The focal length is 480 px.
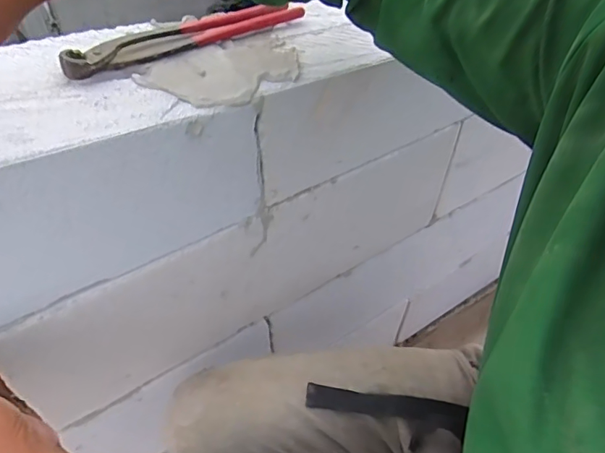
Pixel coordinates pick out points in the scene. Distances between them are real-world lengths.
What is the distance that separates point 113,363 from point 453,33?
46.8 centimetres

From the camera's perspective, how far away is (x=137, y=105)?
38.6 cm

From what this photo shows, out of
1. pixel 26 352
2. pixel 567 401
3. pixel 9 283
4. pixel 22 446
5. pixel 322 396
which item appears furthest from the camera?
pixel 322 396

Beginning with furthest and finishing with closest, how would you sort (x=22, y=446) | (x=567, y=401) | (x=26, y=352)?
(x=26, y=352) → (x=22, y=446) → (x=567, y=401)

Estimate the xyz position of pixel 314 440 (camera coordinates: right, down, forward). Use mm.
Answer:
(12, 216, 483)

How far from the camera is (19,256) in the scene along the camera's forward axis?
0.38 meters

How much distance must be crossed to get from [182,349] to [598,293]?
1.554 feet

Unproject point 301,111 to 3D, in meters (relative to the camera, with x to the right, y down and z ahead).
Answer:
(-0.001, -0.109, 0.460)

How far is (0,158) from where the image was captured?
329 millimetres

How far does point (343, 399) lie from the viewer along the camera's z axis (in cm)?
50.1

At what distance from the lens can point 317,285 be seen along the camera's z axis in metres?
0.69

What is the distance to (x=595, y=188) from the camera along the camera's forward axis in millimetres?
231

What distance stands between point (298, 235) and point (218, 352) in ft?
0.67

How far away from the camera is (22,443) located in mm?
326

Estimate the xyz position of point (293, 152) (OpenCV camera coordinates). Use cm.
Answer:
(-0.9, -7.6, 49.4)

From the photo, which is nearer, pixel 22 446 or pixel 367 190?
pixel 22 446

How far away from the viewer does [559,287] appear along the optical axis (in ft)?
0.80

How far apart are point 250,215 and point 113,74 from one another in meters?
0.18

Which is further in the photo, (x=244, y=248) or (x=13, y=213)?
(x=244, y=248)

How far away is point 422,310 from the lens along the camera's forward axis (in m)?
1.01

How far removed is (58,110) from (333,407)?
371 mm

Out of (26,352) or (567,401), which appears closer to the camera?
(567,401)

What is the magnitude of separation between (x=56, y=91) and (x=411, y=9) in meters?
0.28
